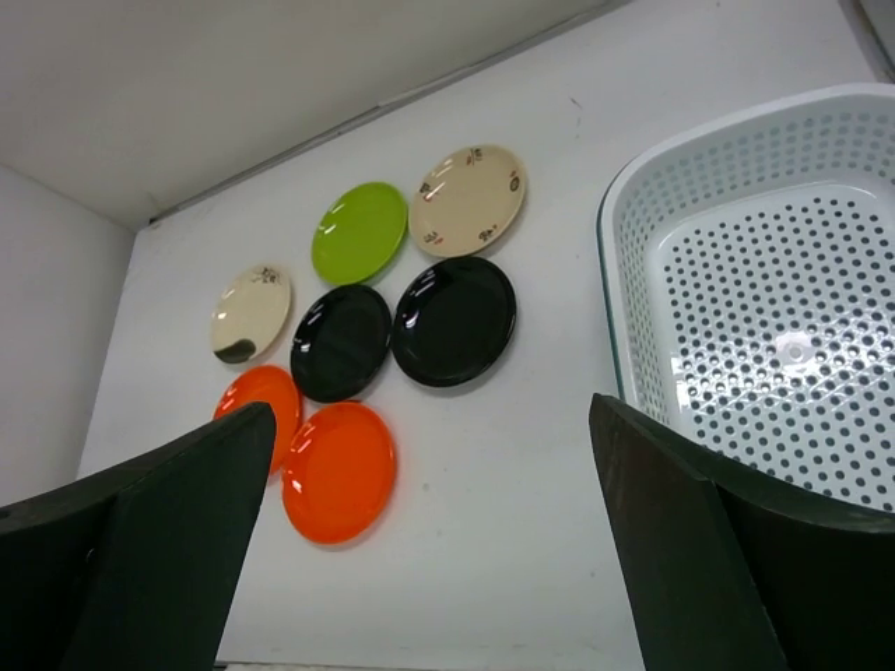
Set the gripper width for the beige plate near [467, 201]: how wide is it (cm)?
Around 15.0 centimeters across.
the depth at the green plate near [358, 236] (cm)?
Looks like 71.6 centimeters.
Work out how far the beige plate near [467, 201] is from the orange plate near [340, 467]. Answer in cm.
Straight line: 33.5 centimeters.
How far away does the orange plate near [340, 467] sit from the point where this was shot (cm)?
Roughly 59.9 centimeters.
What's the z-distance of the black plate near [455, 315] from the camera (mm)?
Roughly 597 millimeters.
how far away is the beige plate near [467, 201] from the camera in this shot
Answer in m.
It's roughly 0.650 meters from the lens.
